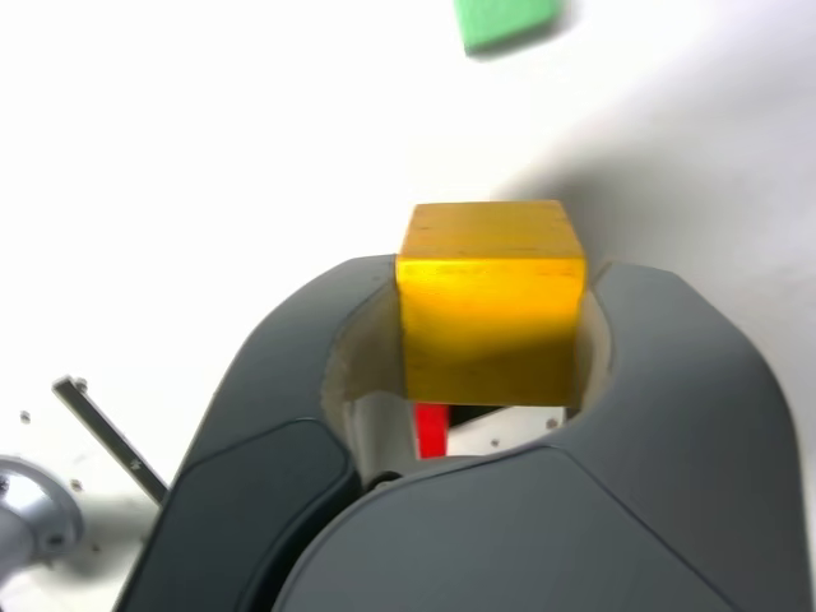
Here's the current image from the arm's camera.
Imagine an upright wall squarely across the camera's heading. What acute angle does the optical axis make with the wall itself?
25 degrees
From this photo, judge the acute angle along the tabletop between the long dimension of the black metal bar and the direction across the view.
60 degrees
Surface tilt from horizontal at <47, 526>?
36 degrees
